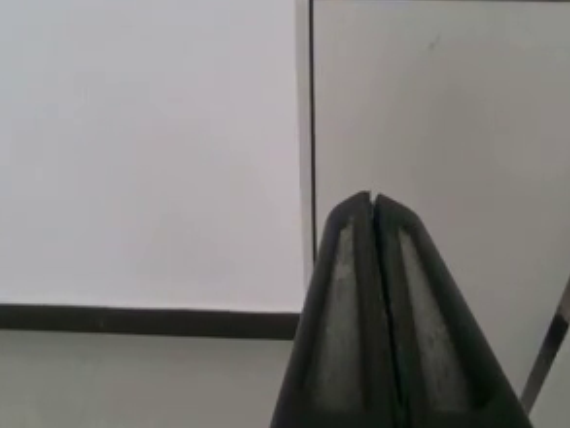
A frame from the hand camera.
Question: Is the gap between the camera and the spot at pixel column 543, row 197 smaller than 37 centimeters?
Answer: No

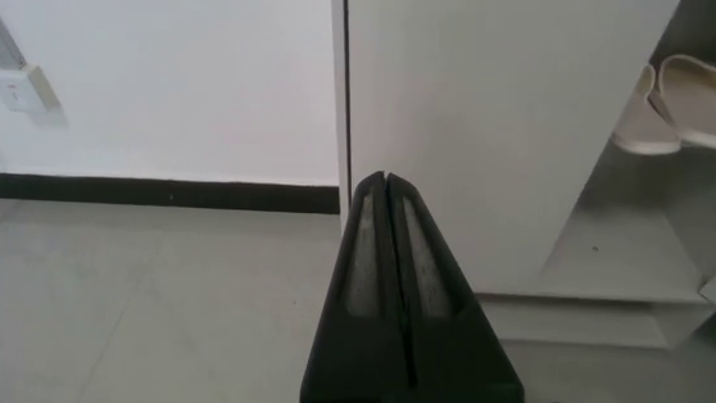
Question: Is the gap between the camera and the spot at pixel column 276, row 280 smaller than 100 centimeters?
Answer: Yes

